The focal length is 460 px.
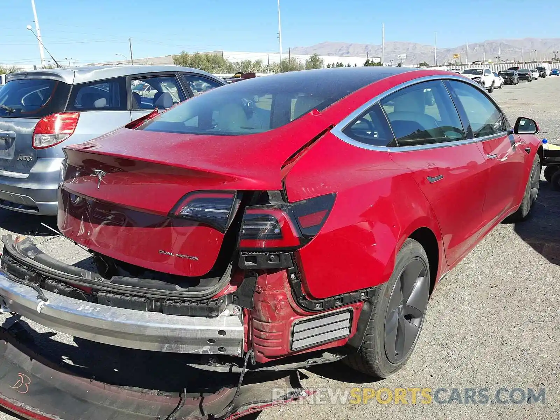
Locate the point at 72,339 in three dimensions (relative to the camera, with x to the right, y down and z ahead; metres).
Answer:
(-1.39, 0.87, 3.06)

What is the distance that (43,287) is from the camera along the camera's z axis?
7.39 ft

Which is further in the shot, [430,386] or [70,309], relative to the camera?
[430,386]

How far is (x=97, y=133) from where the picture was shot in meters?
4.99

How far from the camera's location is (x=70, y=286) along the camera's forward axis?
2.20 metres

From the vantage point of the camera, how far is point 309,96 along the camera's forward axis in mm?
2648

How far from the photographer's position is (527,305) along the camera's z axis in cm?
335

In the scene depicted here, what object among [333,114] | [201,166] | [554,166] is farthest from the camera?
[554,166]

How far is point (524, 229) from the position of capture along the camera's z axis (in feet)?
16.1

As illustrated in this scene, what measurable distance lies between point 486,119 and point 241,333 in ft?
9.46

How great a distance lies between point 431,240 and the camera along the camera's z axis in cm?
274

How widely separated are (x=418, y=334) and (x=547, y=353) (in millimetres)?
793

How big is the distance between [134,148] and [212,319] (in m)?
0.95

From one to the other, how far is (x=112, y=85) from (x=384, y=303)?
174 inches

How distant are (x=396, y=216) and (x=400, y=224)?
0.05 m

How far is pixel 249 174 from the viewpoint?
6.24ft

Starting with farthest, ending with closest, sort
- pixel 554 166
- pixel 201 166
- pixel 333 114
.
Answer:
pixel 554 166
pixel 333 114
pixel 201 166

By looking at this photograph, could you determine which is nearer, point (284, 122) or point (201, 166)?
point (201, 166)

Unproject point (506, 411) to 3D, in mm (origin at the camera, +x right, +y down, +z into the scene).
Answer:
(1162, 1033, 2340)

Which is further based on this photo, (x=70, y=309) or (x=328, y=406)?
(x=328, y=406)

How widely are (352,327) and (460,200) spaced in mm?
1287

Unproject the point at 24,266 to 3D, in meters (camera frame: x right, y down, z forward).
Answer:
(-1.31, 0.29, 2.35)

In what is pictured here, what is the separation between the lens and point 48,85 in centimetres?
494
